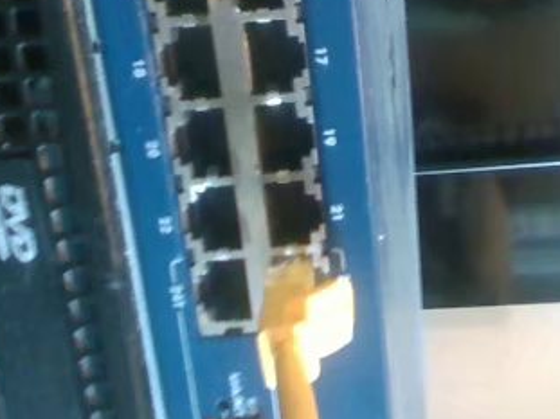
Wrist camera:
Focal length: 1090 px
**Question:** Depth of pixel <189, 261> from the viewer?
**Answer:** The camera's distance to pixel <189, 261> comes out to 8.1 inches.

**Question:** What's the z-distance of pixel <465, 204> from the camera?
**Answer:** The estimated depth of pixel <465, 204> from the camera is 126.3 inches.

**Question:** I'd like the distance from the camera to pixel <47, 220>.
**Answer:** Pixel <47, 220> lies at roughly 7.6 inches from the camera.

